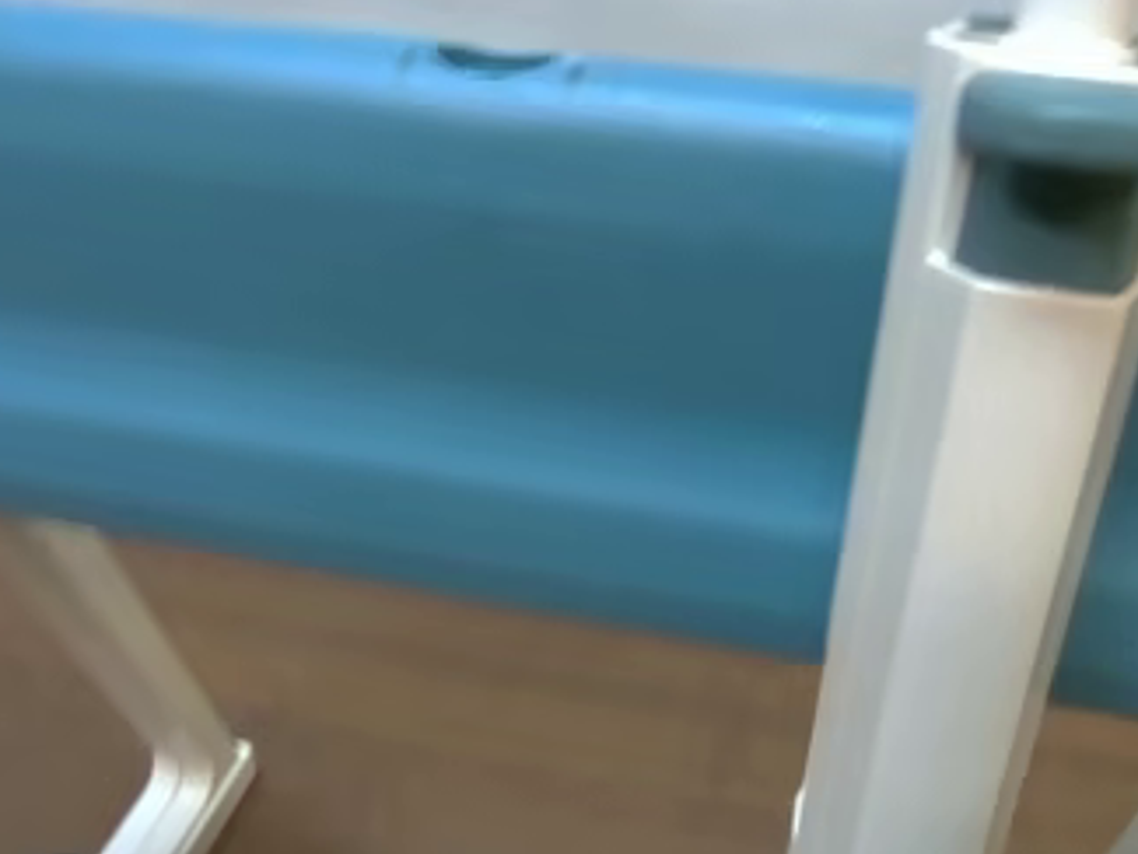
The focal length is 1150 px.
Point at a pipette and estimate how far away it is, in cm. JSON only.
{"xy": [978, 547], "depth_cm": 11.6}
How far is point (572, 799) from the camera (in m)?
0.40
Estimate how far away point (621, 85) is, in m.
0.14
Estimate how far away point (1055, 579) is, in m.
0.12
